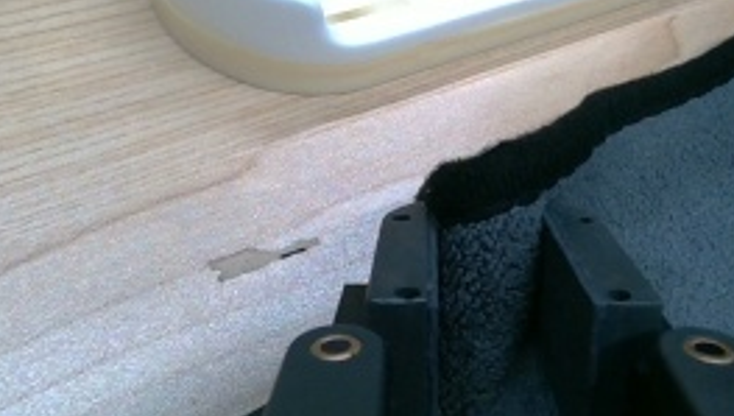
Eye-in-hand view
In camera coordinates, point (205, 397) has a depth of 9.6 cm.
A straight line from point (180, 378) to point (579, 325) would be 6.1 cm long.
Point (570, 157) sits 12.1 cm from the camera.
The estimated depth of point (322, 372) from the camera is 6.5 cm.
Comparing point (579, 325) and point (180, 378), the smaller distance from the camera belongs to point (579, 325).
